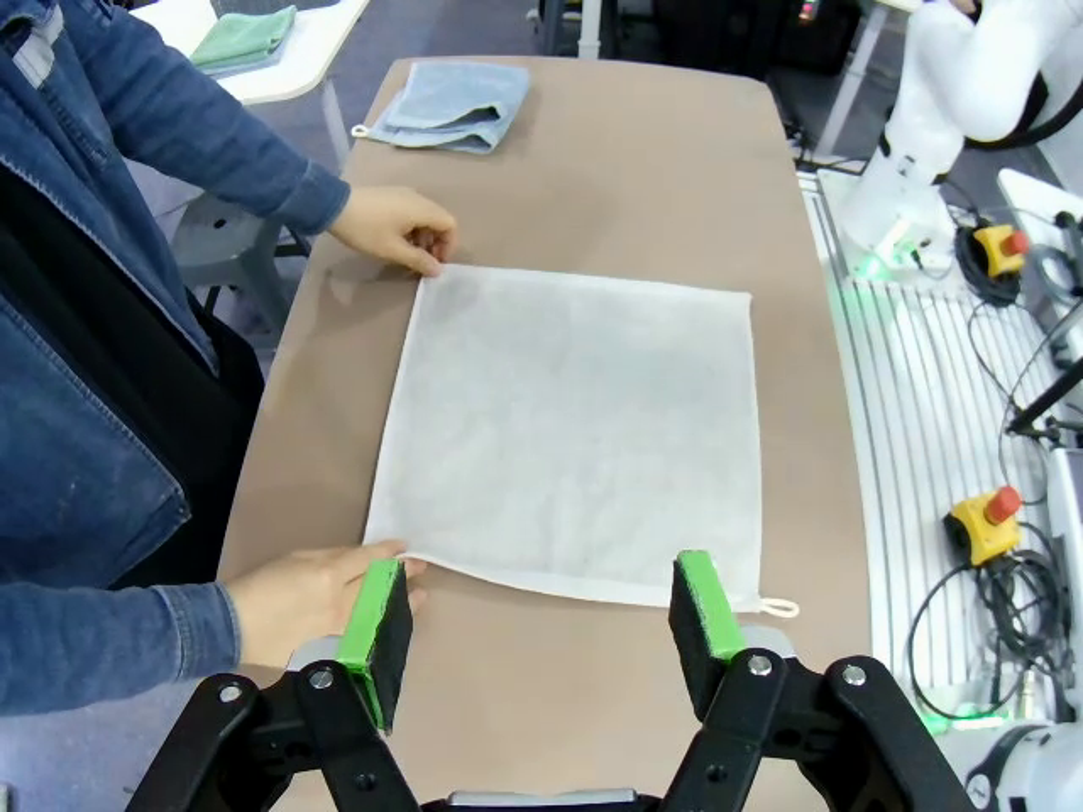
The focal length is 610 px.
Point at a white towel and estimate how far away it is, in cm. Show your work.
Pixel: (576, 423)
Edge pixels: (387, 421), (760, 453)
Size in the image = √((760 − 387)² + (453 − 421)²) = 374 px
Actual size ≈ 35.6 cm
Depth = focal length × actual size / size in the image = 610 × 35.6 / 374 = 58.1 cm
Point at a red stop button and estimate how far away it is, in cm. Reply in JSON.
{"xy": [1000, 508], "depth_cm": 57.5}
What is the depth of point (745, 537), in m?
0.523
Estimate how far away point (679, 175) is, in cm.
72.5
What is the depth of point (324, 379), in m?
0.595
